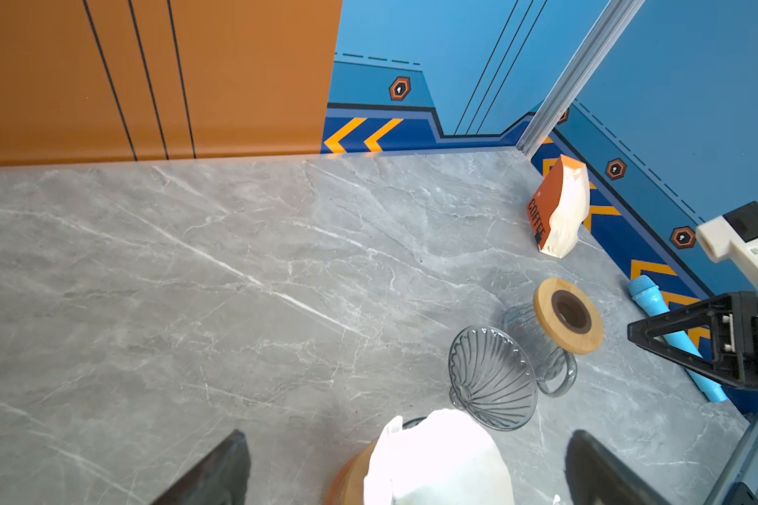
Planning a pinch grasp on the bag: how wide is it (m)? Probably around 0.111 m.
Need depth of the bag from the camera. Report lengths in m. Approximately 0.664 m.
